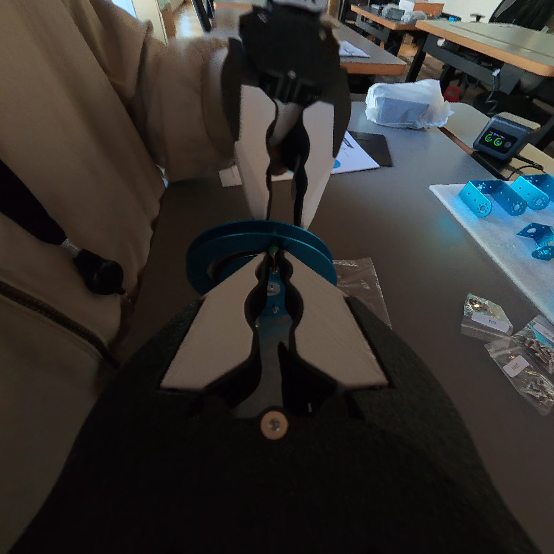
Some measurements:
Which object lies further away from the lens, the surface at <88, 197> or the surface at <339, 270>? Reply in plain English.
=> Checking the surface at <88, 197> against the surface at <339, 270>, the farther from the camera turns out to be the surface at <339, 270>.
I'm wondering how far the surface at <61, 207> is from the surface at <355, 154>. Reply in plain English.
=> The distance of the surface at <355, 154> from the surface at <61, 207> is about 455 millimetres.
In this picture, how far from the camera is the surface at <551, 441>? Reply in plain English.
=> The surface at <551, 441> appears at a camera distance of 187 millimetres.
